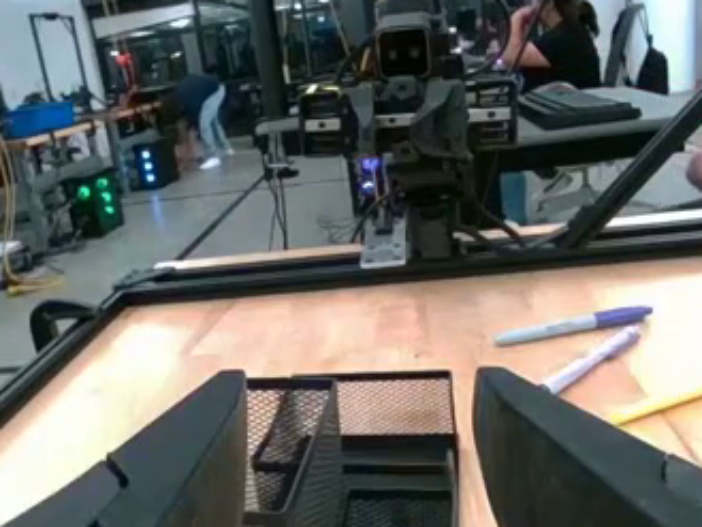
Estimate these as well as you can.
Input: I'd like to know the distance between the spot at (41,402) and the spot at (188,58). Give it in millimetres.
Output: Approx. 5341 millimetres
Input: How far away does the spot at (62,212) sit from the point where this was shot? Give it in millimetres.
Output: Approx. 4856 millimetres
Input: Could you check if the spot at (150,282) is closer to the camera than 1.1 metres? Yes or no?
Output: Yes
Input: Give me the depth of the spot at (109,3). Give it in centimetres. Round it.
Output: Approx. 538 centimetres
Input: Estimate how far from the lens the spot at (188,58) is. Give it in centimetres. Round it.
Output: Approx. 550 centimetres
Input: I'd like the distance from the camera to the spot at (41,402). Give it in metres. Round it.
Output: Approx. 0.57 metres
